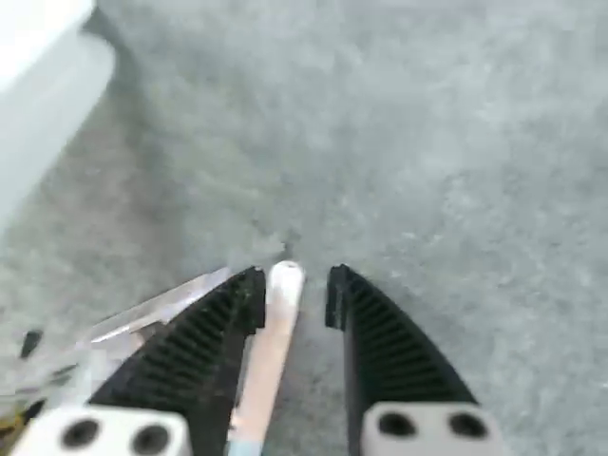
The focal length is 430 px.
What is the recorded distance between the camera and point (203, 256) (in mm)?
154

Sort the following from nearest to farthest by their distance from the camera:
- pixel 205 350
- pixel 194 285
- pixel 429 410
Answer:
pixel 429 410 → pixel 205 350 → pixel 194 285

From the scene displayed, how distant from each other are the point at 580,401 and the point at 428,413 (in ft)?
0.404

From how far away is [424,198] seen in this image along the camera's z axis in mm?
143

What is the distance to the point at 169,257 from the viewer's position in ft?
0.510

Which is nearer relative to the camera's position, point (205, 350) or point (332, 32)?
point (205, 350)

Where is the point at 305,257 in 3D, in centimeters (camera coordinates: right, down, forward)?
(0.2, 1.2, 15.2)

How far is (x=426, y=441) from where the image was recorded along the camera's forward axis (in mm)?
70

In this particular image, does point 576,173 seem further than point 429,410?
Yes

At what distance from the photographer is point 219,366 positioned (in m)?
0.096

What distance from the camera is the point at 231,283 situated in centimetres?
12.6

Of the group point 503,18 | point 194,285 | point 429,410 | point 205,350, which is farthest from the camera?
point 194,285

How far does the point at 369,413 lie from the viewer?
2.97 inches

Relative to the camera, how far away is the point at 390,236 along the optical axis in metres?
0.148

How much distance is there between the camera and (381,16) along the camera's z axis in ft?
0.427

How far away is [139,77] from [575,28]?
134 mm

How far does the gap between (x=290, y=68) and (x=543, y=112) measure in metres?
0.080

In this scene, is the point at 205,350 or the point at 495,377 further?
the point at 495,377

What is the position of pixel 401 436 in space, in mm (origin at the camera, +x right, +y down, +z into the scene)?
(17, 36, 74)

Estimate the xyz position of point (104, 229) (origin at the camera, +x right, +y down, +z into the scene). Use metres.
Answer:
(-0.069, 0.002, 0.154)

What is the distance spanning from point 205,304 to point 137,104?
0.237 feet

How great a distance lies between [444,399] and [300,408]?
3.92 inches

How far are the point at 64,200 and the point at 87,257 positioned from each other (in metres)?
0.022
